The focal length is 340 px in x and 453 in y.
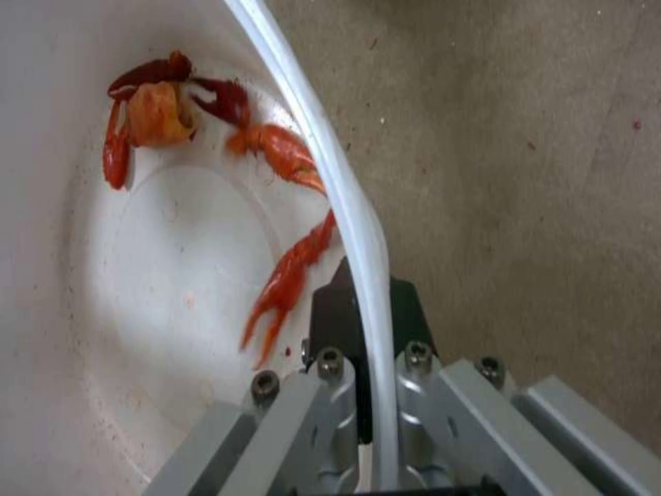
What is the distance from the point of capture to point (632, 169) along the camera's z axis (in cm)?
58.6

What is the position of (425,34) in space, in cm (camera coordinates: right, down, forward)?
(18.9, -32.5, 66.9)

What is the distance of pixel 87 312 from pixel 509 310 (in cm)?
69.1

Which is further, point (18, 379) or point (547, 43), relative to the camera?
point (547, 43)

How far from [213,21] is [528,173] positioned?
64.9cm

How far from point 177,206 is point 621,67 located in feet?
2.426

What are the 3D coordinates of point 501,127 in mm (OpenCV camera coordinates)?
(330, -177, 644)

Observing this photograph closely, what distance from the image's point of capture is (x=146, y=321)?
0.666 feet

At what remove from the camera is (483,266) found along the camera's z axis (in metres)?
0.678

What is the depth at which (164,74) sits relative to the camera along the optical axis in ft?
0.598

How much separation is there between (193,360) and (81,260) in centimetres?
8.3

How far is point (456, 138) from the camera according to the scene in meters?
0.673

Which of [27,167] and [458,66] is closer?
[27,167]

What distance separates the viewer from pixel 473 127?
0.660 m

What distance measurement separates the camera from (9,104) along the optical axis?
0.157m

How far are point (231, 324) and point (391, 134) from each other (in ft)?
1.940

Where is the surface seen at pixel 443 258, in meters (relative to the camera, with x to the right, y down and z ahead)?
(0.237, 0.013, 0.703)

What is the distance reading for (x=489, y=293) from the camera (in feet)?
2.225

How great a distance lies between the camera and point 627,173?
589 mm

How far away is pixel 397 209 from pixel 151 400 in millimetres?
595
